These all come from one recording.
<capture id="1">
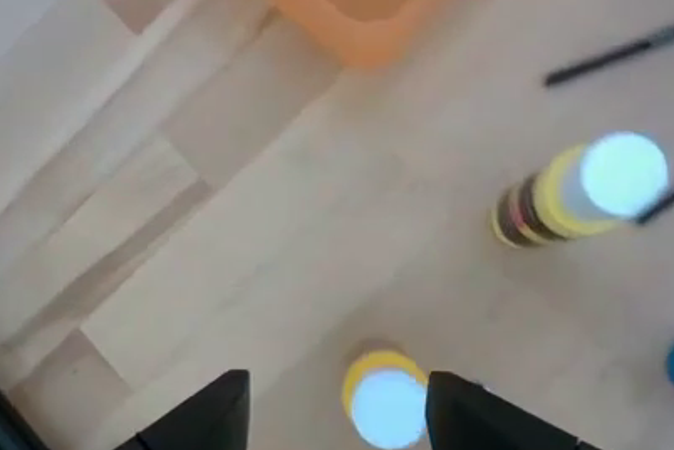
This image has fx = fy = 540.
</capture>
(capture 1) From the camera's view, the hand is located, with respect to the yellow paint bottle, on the left.
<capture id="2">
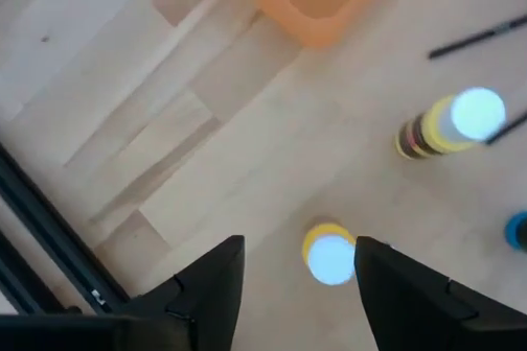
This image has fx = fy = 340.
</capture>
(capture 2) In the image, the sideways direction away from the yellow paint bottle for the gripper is left.
